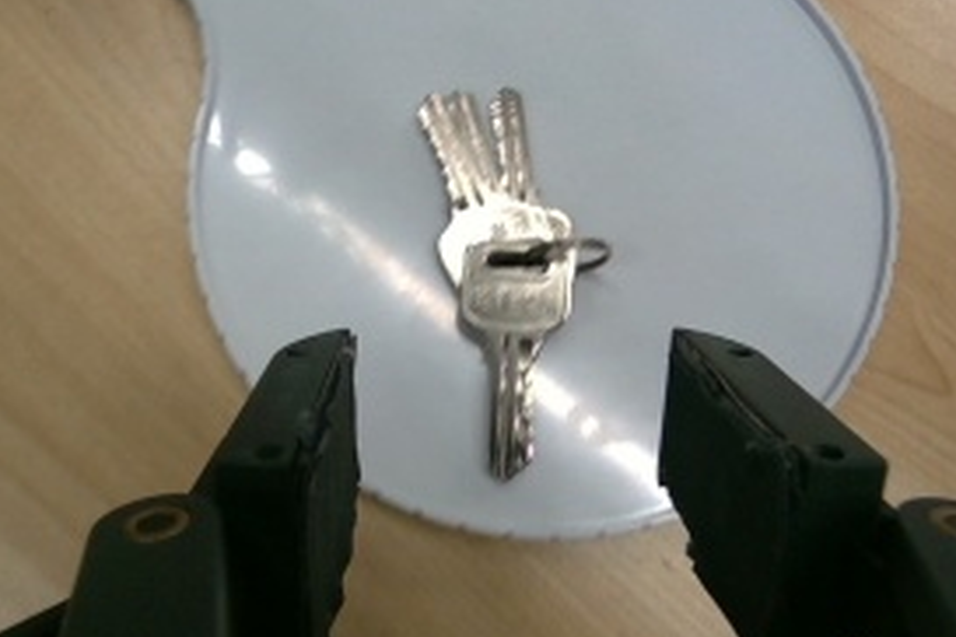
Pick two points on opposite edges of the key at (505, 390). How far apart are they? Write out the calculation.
True span ≈ 5.3 cm
Endpoints: (497, 474), (520, 240)
Span in the image = sqrt((520 - 497)^2 + (474 - 240)^2) = 235 px
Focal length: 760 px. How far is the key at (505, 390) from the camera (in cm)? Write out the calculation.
Distance = focal length * true span / span in the image = 760 * 5.3 / 235 = 17.1 cm
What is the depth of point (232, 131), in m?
0.18
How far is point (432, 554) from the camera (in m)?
0.18
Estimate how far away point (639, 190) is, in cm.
18.6
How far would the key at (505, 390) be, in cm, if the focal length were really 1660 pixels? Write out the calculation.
Distance = focal length * true span / span in the image = 1660 * 5.3 / 235 = 37.4 cm
